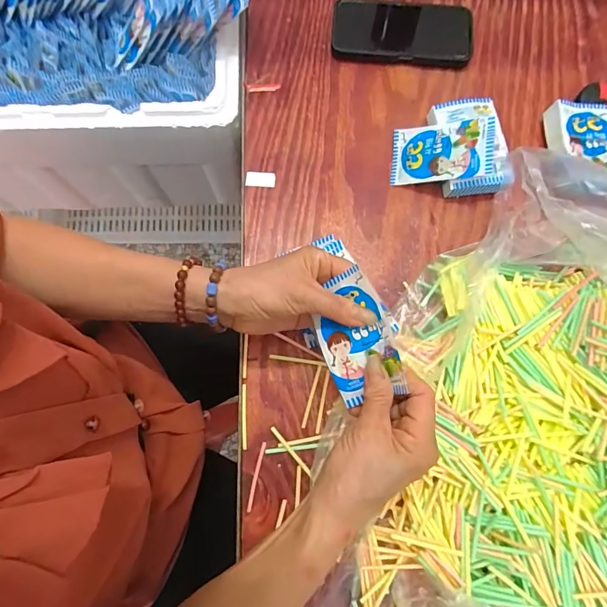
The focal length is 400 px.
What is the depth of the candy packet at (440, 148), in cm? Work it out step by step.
Endpoints: (391, 167), (506, 152)
Real span ≈ 12.5 cm
Span in pixels = sqrt((506 - 391)^2 + (167 - 152)^2) = 116 px
Distance from the camera = focal length * real span / span in pixels = 400 * 12.5 / 116 = 43.1 cm
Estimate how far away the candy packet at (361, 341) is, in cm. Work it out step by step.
Endpoints: (356, 264), (394, 396)
Real span ≈ 11.0 cm
Span in pixels = sqrt((394 - 356)^2 + (396 - 264)^2) = 137 px
Distance from the camera = focal length * real span / span in pixels = 400 * 11.0 / 137 = 32.1 cm
